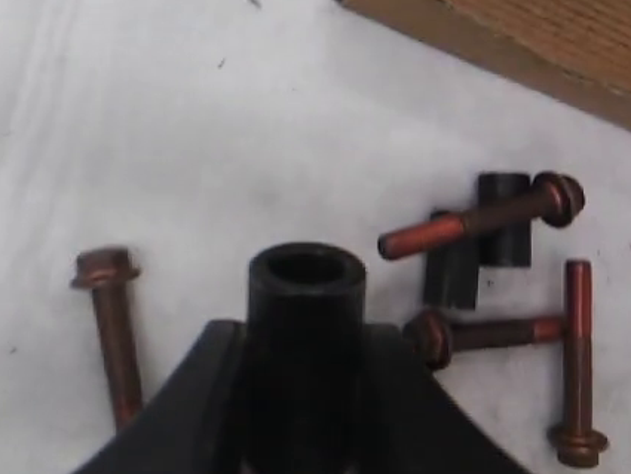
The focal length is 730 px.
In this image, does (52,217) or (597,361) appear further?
(597,361)

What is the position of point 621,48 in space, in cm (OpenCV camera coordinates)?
(12.6, -7.8, 30.2)

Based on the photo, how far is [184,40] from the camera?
0.802 ft

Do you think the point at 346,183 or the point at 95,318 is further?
the point at 346,183

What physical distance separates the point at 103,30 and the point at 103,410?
0.12 metres

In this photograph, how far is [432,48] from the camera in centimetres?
27.7

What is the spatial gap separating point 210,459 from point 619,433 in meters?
0.27

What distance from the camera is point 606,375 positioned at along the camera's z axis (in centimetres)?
30.2

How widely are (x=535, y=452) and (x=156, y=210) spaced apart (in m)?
0.17

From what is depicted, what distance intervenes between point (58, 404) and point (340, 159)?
0.12m

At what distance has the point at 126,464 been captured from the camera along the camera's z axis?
7.7 centimetres

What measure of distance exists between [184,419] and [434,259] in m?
0.19

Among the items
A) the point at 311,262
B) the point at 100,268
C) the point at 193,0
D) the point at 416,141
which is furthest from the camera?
the point at 416,141

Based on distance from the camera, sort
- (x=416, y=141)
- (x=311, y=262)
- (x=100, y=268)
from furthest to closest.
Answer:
(x=416, y=141) > (x=100, y=268) > (x=311, y=262)

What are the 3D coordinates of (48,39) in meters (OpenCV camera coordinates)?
(-0.086, -0.063, 0.230)

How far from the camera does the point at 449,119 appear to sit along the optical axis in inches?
10.99

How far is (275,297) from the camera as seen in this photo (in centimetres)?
10.4

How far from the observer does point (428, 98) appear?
27.6cm

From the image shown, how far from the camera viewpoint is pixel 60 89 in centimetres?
23.1

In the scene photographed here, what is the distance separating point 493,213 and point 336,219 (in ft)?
0.18

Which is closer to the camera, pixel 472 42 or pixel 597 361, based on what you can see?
pixel 472 42

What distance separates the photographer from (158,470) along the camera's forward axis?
0.08 m

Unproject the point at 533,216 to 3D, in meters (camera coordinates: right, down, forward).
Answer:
(0.075, -0.007, 0.255)
